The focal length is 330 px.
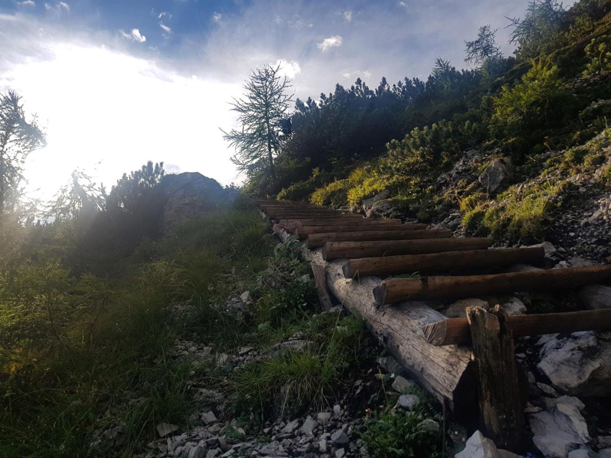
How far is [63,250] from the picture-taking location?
7.49 meters

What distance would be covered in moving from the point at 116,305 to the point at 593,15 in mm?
20711

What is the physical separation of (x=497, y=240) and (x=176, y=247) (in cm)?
657

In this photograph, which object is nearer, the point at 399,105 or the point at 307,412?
the point at 307,412

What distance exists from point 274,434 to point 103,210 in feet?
34.2

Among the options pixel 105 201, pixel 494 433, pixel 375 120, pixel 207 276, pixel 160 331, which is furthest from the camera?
pixel 375 120

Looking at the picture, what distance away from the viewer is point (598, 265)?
2.59 meters

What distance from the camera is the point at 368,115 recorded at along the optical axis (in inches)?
659

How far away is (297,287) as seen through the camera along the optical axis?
13.1ft

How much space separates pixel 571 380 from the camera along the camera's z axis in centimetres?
181

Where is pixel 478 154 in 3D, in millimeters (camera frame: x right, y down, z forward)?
(3496, -1499, 6590)

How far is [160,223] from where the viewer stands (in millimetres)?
11281

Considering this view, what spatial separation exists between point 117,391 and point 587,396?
3.19 metres

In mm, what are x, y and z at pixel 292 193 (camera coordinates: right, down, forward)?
(-598, -1602, 14656)

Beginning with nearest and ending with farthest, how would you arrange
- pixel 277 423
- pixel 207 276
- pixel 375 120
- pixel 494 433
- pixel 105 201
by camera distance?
1. pixel 494 433
2. pixel 277 423
3. pixel 207 276
4. pixel 105 201
5. pixel 375 120

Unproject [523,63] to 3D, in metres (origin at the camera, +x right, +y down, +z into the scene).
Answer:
(9.86, -7.50, 14.70)

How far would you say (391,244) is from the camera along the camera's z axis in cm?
356

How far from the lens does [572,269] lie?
2555 mm

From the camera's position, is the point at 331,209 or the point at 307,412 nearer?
the point at 307,412

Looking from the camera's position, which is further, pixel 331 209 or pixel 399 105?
pixel 399 105

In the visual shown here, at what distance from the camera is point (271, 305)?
3844 mm

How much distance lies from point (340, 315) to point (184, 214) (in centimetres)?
964

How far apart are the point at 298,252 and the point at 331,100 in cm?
1697
